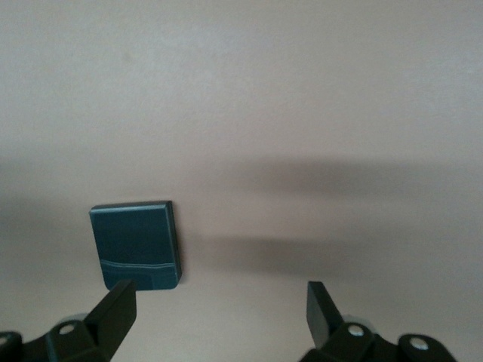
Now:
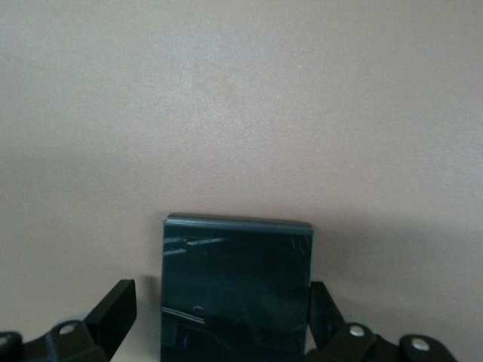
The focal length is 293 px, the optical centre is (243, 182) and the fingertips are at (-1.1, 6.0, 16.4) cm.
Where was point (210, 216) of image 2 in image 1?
[118, 204]
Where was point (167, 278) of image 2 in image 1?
[100, 247]
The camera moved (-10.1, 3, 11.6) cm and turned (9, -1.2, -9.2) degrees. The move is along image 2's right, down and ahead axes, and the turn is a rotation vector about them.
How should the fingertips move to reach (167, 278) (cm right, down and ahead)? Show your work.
In image 1: (100, 247)
Lens distortion: small
Corrected for the turn = (100, 247) rotated by (-9, 1.2, 9.2) degrees = (89, 272)
Shift in x = 89 - 167 = -78 px
Pixels from centre = 89 - 243 = -154 px
Depth = (focal length * move right - pixels from centre * move ahead) / shift = (293 * (-10.1) - (-154) * 11.6) / (-78) = (-2959.3 - (-1786.4)) / (-78) = -1172.9 / (-78) = 15.0 cm
Right of the camera = (x - centre x) * depth / focal length = (167 - 243) * 15.0 / 293 = -3.9 cm
Down from the camera = (y - centre y) * depth / focal length = (278 - 182) * 15.0 / 293 = 4.9 cm
Offset = (right, down, depth) - fingertips = (-3.9, 4.9, 15.0) - (-1.1, 6.0, 16.4) = (-2.8, -1.1, -1.4) cm
Between the fingers? maybe
